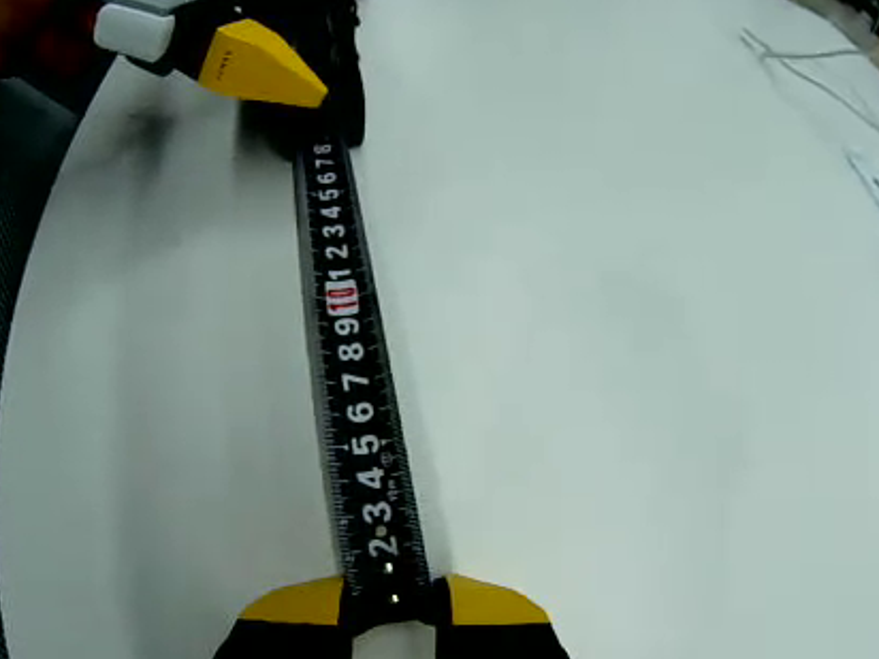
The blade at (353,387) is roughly 0.8 in across.
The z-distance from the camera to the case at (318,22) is 6.0 in.
